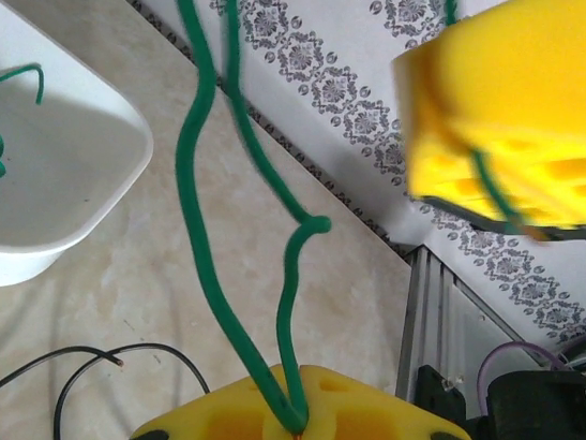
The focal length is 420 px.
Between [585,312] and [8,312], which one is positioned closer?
[8,312]

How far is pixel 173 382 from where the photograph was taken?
0.922ft

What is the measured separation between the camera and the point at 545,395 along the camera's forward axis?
313mm

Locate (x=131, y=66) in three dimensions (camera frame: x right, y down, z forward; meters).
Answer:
(-0.167, -0.159, 0.438)

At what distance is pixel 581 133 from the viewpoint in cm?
6.2

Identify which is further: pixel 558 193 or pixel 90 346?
pixel 90 346

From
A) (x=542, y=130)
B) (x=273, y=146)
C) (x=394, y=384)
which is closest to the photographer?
(x=542, y=130)

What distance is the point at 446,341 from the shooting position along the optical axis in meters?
0.523

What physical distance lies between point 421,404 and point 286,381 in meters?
0.396

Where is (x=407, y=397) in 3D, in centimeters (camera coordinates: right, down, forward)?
(11.7, 18.0, 42.1)

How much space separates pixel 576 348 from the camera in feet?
2.070

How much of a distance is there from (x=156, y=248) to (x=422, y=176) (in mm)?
282

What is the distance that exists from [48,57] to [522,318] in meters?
0.688

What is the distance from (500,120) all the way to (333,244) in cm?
42.8

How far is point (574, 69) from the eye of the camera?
6.1 cm

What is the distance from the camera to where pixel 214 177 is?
423 mm

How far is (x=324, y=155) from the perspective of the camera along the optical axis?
23.79 inches
